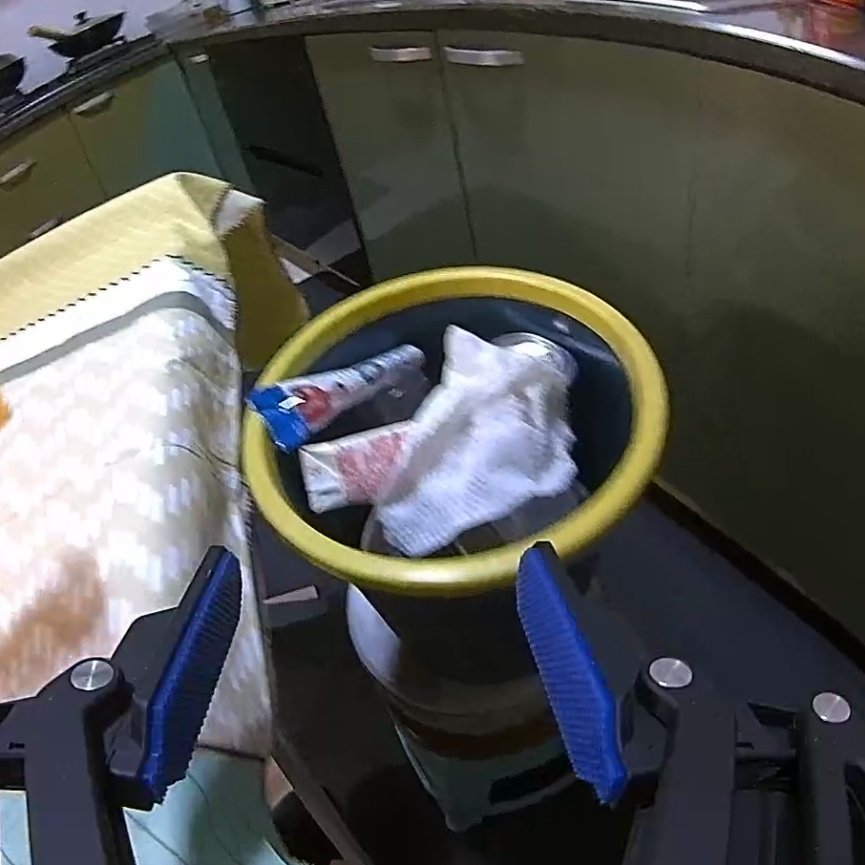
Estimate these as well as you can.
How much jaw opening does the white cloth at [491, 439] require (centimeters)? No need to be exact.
Somewhere near 9 centimeters.
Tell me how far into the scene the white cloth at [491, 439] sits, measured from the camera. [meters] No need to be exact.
Maybe 0.31 meters.
